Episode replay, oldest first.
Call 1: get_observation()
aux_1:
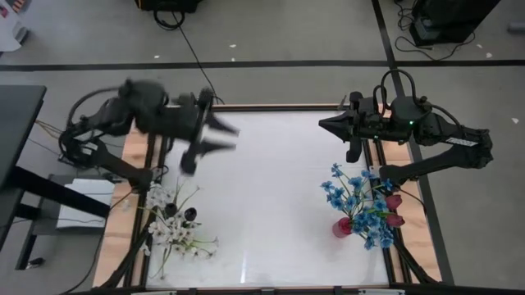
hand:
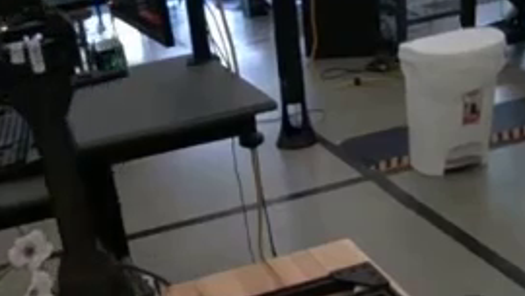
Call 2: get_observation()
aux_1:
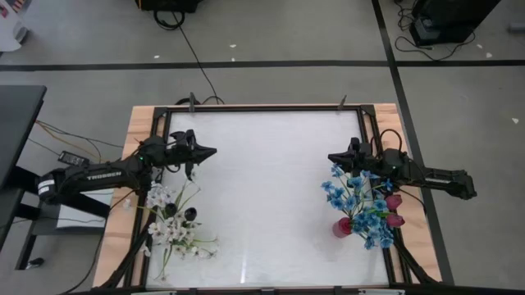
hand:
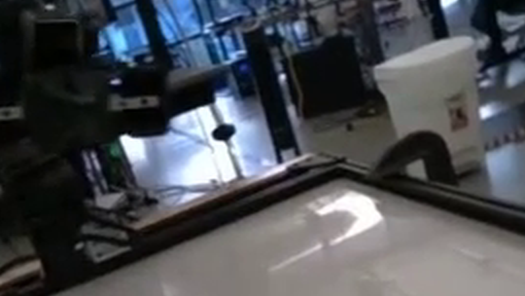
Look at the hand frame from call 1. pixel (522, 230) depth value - 270 cm
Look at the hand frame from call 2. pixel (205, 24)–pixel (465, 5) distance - 200 cm
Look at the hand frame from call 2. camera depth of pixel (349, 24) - 527 cm
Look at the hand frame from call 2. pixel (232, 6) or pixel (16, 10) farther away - pixel (232, 6)
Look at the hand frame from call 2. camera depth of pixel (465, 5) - 525 cm
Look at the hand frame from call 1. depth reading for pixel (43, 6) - 64 cm
